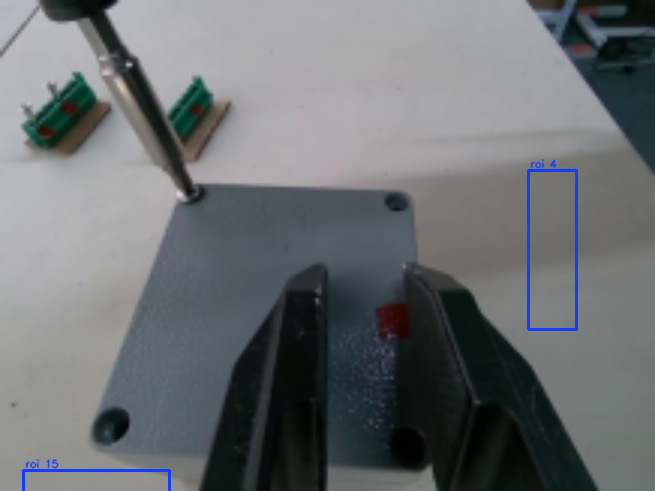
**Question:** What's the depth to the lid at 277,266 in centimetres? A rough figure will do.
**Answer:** 11

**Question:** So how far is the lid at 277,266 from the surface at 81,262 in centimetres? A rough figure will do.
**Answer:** 12

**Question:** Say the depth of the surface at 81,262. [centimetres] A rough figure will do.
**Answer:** 18

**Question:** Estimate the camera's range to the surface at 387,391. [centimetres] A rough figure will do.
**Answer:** 9

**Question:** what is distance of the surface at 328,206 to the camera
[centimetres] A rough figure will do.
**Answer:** 12

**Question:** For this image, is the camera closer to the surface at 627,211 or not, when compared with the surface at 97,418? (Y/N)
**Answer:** N.

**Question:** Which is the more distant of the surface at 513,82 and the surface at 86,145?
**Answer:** surface at 513,82

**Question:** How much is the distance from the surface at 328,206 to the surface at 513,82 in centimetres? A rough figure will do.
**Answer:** 21

